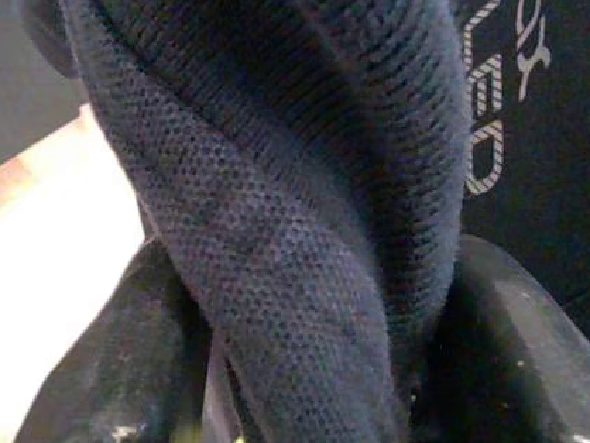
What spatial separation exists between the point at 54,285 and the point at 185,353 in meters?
0.877

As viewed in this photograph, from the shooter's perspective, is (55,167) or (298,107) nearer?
(298,107)

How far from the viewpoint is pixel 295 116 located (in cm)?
6.2

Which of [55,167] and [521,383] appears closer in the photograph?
[521,383]

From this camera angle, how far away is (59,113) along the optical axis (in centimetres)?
71.9

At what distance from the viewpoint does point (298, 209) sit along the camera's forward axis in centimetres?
6.1

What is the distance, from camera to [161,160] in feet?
0.196

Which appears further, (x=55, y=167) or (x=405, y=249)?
(x=55, y=167)

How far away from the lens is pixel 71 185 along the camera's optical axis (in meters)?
0.943

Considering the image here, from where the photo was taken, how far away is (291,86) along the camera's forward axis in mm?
61

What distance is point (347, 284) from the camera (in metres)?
0.061

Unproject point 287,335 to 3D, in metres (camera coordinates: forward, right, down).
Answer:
(0.059, -0.001, 0.012)

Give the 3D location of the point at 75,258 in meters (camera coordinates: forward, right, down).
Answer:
(0.881, -0.346, 0.059)

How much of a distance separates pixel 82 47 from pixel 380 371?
0.049m

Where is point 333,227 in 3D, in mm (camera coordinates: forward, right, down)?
(63, 4, 1)

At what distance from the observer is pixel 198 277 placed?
6.1 cm

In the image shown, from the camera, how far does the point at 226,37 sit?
58 mm

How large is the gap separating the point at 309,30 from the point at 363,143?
0.014 meters
